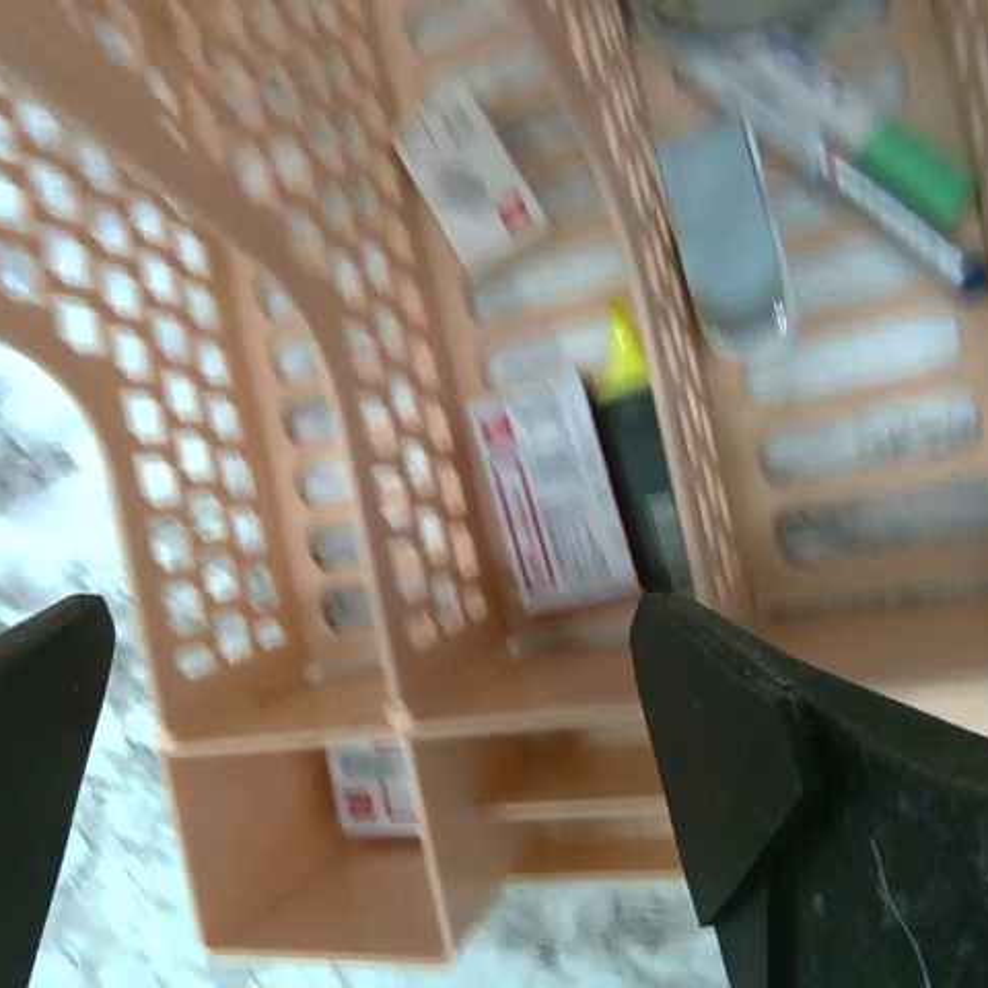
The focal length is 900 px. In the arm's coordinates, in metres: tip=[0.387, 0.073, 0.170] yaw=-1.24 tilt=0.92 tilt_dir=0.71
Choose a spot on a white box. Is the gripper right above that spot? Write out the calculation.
White box: pixel (538, 443)
Going straight down, the gripper lands at: (592, 538)
Offset right in the image ≈ -0.015 m
Offset up in the image ≈ 0.030 m
Image right, in the arm's axes = (cos(yaw), sin(yaw)) = (cos(-1.24), sin(-1.24)) = (0.325, -0.946)
Image up, in the arm's axes = (-sin(yaw), cos(yaw)) = (0.946, 0.325)
Move = offset right × image right + offset up × image up = -0.015 × (0.325, -0.946) + 0.030 × (0.946, 0.325) = (0.024, 0.024) m
Target = tip + move = (0.387, 0.073) + (0.024, 0.024) = (0.411, 0.097) m
Distance to move = √(0.024² + 0.024²) = 0.034 m
Lined up (within 0.02 m)? 0.034 ≥ 0.02, so no
